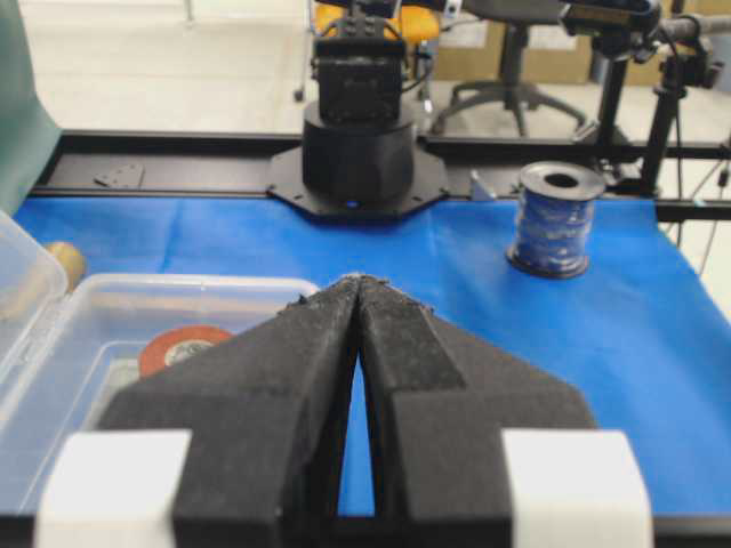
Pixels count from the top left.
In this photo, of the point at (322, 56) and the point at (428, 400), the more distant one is the point at (322, 56).
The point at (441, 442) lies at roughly 84 mm from the camera.
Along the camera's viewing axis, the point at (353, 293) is 150 mm out.
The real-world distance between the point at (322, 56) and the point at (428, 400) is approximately 621 mm.
